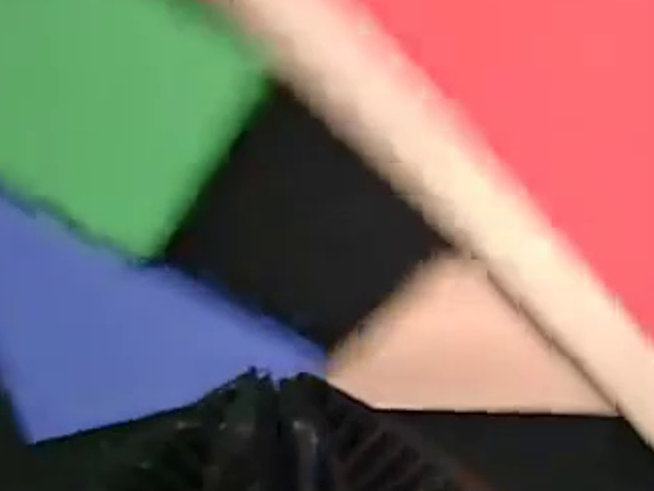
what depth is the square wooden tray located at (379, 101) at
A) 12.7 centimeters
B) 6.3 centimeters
A) 12.7 centimeters
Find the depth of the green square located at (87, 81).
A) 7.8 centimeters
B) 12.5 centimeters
B) 12.5 centimeters
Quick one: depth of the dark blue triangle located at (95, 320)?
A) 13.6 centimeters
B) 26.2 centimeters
A) 13.6 centimeters
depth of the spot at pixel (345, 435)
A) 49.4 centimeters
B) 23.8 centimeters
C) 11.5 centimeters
C) 11.5 centimeters
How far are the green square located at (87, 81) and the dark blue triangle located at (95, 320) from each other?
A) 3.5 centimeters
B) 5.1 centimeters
A) 3.5 centimeters
